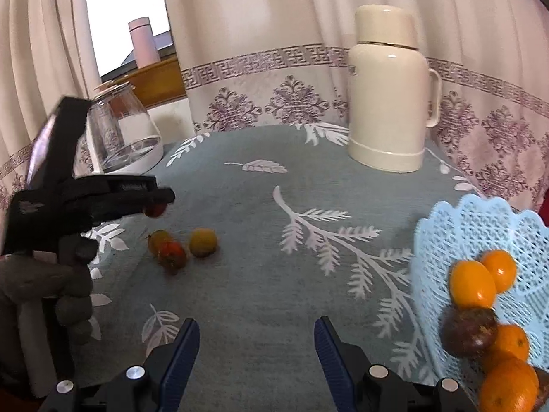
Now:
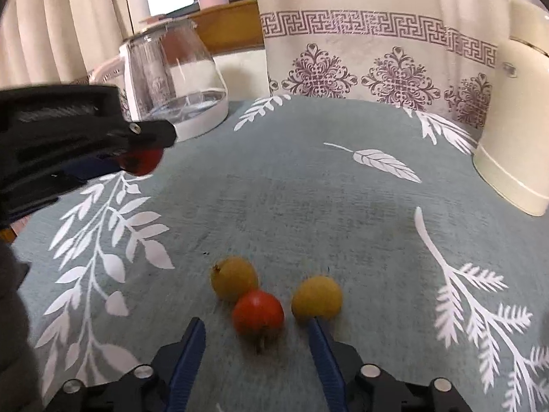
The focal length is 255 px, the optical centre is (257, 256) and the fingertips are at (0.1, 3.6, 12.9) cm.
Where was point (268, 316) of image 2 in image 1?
[173, 250]
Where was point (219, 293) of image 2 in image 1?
[152, 251]
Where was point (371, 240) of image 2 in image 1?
[241, 210]
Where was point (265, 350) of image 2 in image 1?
[176, 273]
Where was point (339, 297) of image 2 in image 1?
[214, 237]
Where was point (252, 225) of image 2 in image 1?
[172, 218]
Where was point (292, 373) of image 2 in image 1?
[189, 280]
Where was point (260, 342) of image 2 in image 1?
[170, 265]
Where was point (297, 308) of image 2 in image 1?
[190, 247]
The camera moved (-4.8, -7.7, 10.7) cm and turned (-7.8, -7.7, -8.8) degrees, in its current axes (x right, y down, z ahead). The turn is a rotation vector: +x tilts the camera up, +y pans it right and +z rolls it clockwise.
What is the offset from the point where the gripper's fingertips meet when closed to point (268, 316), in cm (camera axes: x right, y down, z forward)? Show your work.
Match in image 1: (173, 250)
Lens distortion: small
Without the rotation = (173, 250) rotated by (7.8, 7.7, 8.8) degrees = (213, 206)
Shift in y = 206 − 316 = -110 px
Pixels from centre = 206 − 256 = -50 px
Depth = (focal length × move down − pixels from centre × move ahead) ÷ shift = (255 × (-7.7) − (-50) × 10.7) ÷ (-110) = (-1963.5 − (-535)) ÷ (-110) = -1428.5 ÷ (-110) = 13.0 cm
Right of the camera = (x − centre x) × depth ÷ focal length = (268 − 257) × 13.0 ÷ 255 = 0.6 cm
Down from the camera = (y − centre y) × depth ÷ focal length = (316 − 256) × 13.0 ÷ 255 = 3.1 cm
From the fingertips = (right, down, depth) − fingertips = (0.6, 3.1, 13.0) − (0.1, 3.6, 12.9) = (0.5, -0.5, 0.1) cm
Between the fingers? yes
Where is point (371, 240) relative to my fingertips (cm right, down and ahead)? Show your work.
Match in image 1: (241, 210)
Lens distortion: too large to triangulate
Estimated depth ≈ 16.3 cm
Right of the camera ≈ 7.9 cm
Down from the camera ≈ -1.2 cm
From the fingertips = (right, down, depth) − fingertips = (7.9, -1.2, 16.3) − (0.1, 3.6, 12.9) = (7.8, -4.8, 3.4) cm
Between the fingers? no
